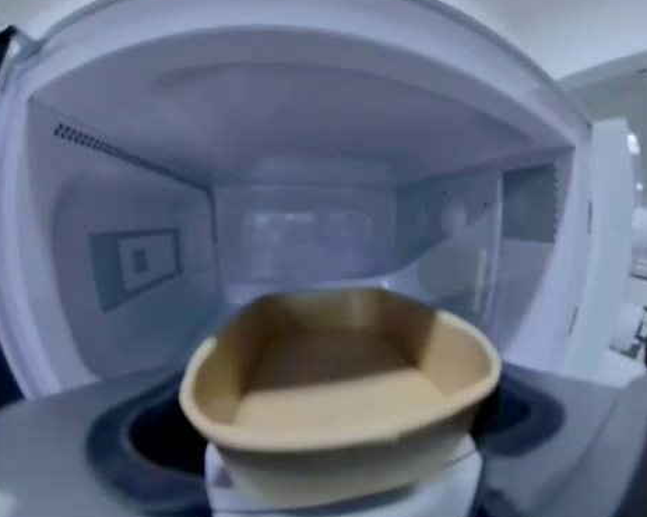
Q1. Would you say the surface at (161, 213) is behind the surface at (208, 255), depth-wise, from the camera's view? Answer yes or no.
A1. no

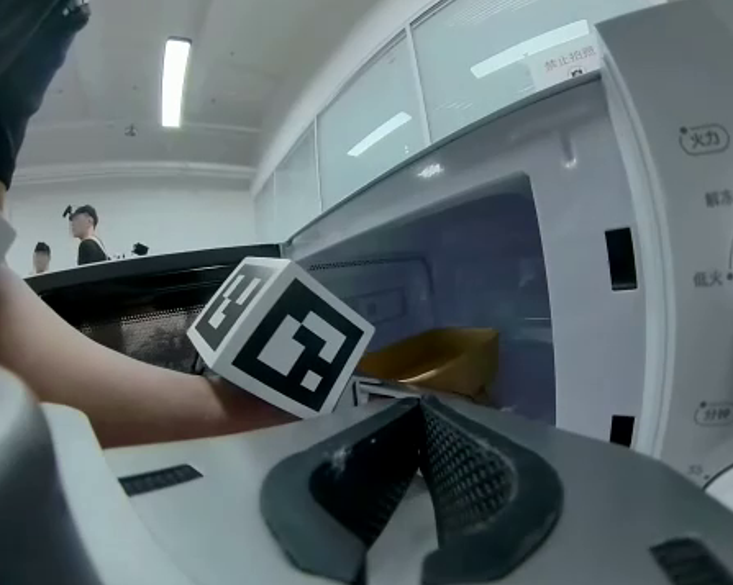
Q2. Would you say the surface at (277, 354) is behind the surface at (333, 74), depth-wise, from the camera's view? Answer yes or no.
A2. no

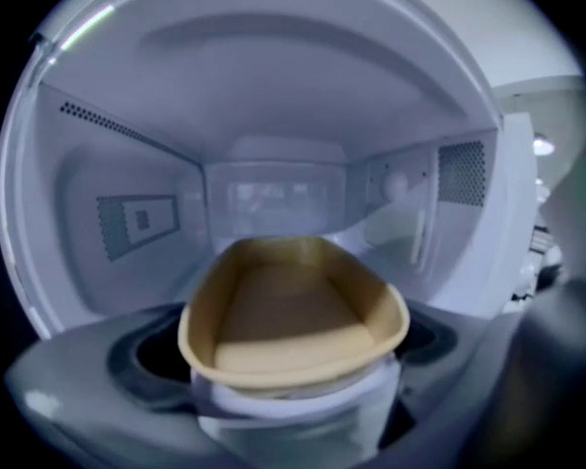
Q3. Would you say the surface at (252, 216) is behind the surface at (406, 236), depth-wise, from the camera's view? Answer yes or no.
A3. yes

